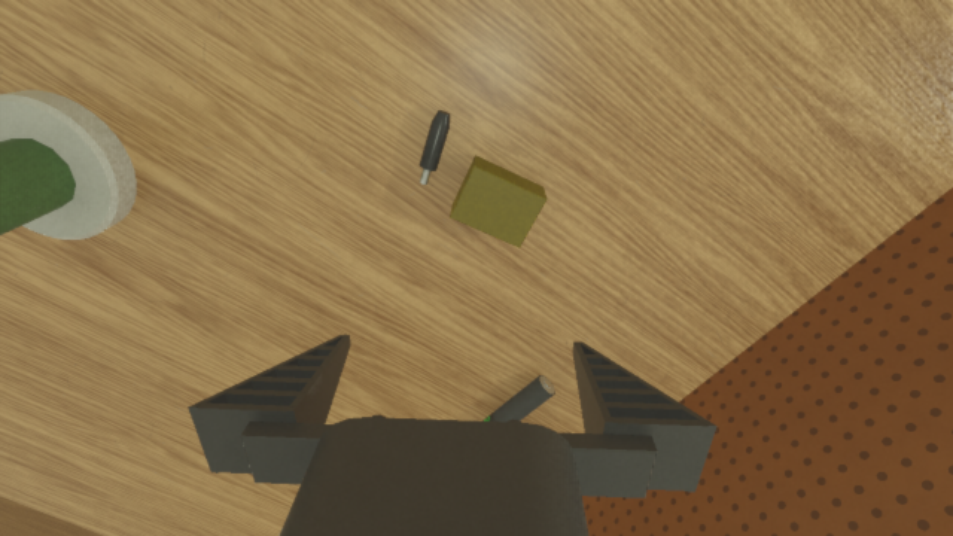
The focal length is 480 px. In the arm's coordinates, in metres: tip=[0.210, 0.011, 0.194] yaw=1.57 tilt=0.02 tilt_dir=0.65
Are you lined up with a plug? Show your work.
Plug: at (434, 145)
Spot straight below the gripper: (472, 214)
Error right in the picture ≈ -0.023 m
Error up in the picture ≈ 0.038 m
Picture right, in the arm's axes = (cos(yaw), sin(yaw)) = (cos(1.57), sin(1.57)) = (0.001, 1.000)
Picture up, in the arm's axes = (-sin(yaw), cos(yaw)) = (-1.000, 0.001)
Move = error right × picture right + error up × picture up = -0.023 × (0.001, 1.000) + 0.038 × (-1.000, 0.001) = (-0.038, -0.023) m
Goal = tip + move = (0.210, 0.011) + (-0.038, -0.023) = (0.172, -0.012) m
Length of the move = √((-0.038)² + (-0.023)²) = 0.044 m
Lined up (within 0.02 m)? 0.044 ≥ 0.02, so no
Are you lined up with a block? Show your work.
Block: at (498, 201)
Spot straight below the gripper: (472, 214)
Error right in the picture ≈ 0.015 m
Error up in the picture ≈ 0.008 m
Picture right, in the arm's axes = (cos(yaw), sin(yaw)) = (cos(1.57), sin(1.57)) = (0.001, 1.000)
Picture up, in the arm's axes = (-sin(yaw), cos(yaw)) = (-1.000, 0.001)
Move = error right × picture right + error up × picture up = 0.015 × (0.001, 1.000) + 0.008 × (-1.000, 0.001) = (-0.008, 0.015) m
Goal = tip + move = (0.210, 0.011) + (-0.008, 0.015) = (0.202, 0.026) m
Length of the move = √((-0.008)² + 0.015²) = 0.017 m
Lined up (within 0.02 m)? 0.017 < 0.02, so yes
